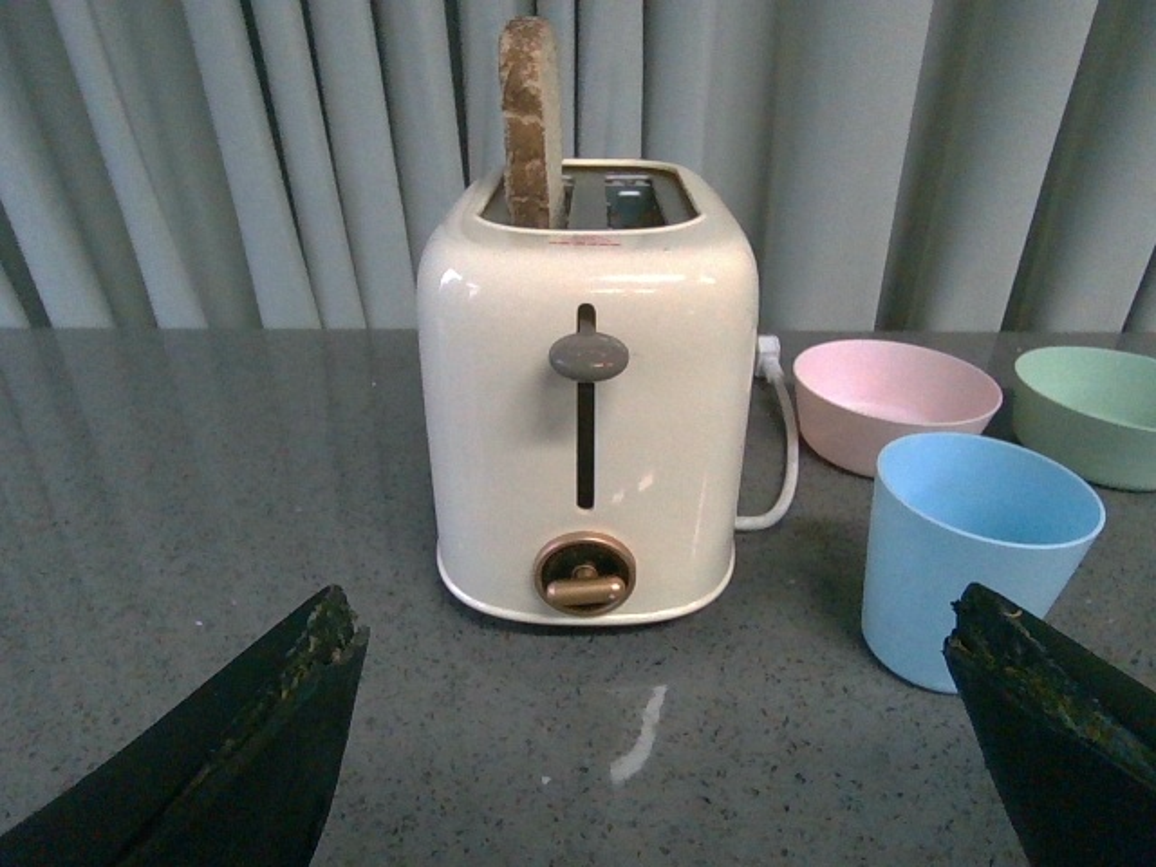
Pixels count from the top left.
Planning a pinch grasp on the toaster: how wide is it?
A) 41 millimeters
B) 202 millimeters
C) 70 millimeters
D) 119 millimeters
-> D
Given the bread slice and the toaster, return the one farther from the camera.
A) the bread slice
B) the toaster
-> A
